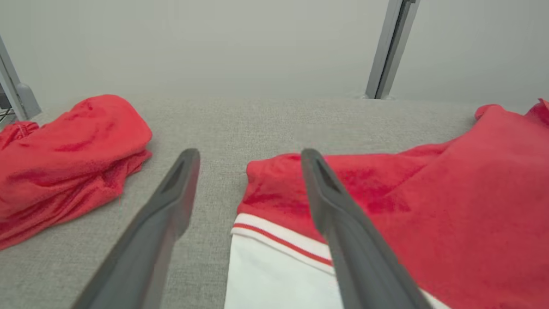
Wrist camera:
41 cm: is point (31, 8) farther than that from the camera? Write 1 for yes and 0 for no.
1
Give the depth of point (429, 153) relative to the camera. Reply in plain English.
Relative to the camera, point (429, 153) sits at a depth of 24.9 cm.
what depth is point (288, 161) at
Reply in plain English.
In camera coordinates, point (288, 161) has a depth of 22.2 cm.
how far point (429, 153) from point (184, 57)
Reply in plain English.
Between point (429, 153) and point (184, 57), the distance is 60.2 cm.
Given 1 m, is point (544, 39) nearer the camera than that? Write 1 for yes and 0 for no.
1
